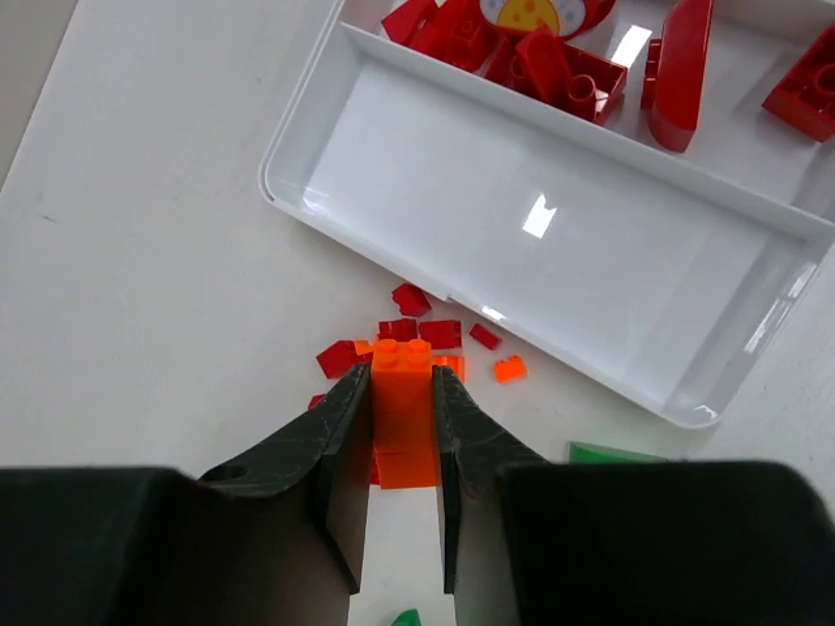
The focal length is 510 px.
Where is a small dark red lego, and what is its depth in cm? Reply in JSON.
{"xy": [412, 303], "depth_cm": 28.1}
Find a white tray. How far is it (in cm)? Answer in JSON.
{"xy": [650, 266], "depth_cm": 25.5}
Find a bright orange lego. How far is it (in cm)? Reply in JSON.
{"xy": [512, 368], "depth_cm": 27.4}
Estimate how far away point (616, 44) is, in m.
0.261
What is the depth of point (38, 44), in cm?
39.9
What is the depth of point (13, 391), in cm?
41.2
